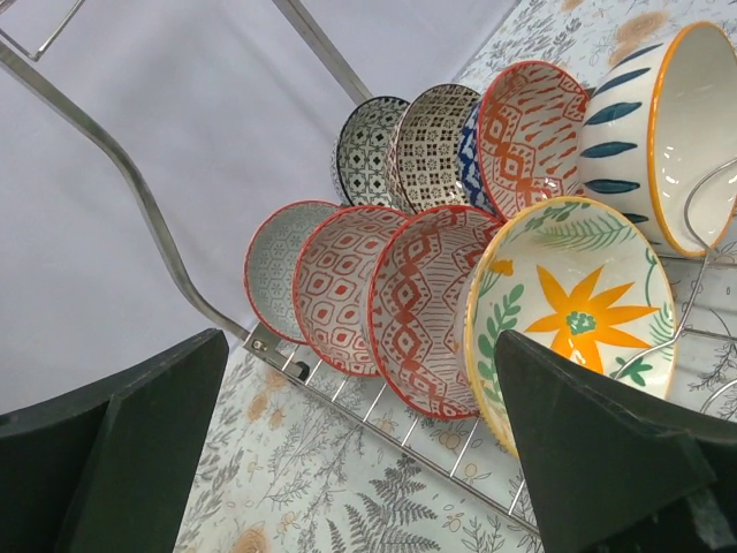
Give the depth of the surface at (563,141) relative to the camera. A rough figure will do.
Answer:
0.31 m
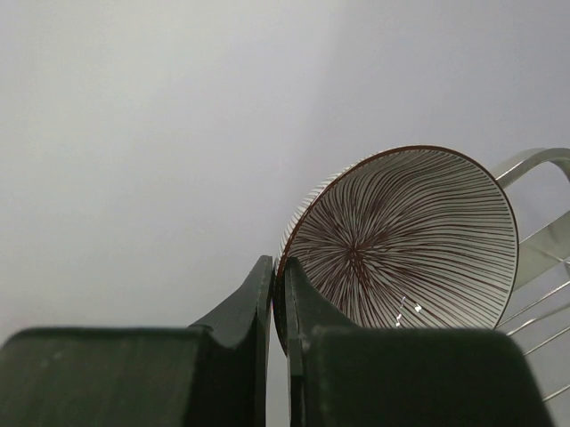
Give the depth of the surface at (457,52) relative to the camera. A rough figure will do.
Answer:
0.33 m
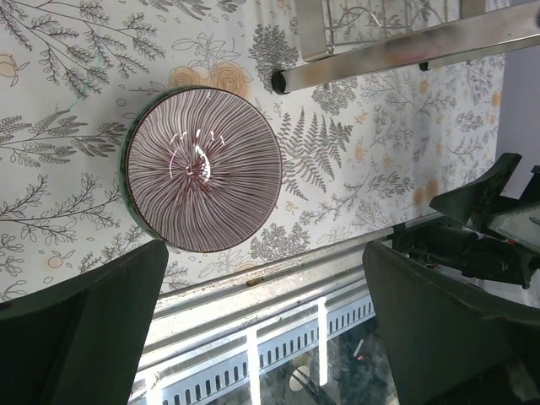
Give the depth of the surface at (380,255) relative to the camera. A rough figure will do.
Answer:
0.13 m
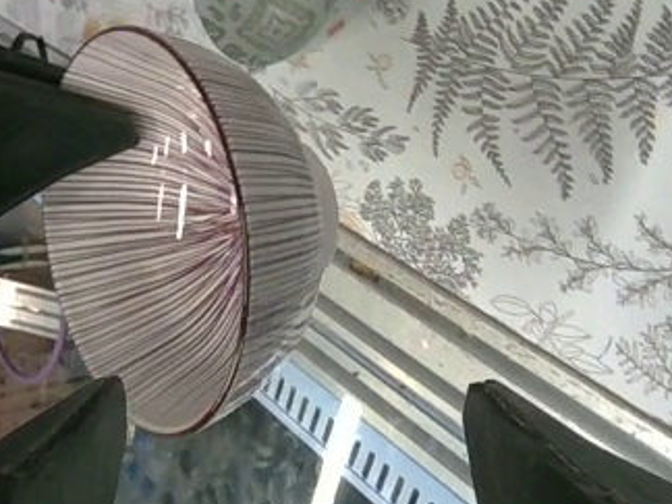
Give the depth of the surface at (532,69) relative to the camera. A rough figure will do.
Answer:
0.37 m
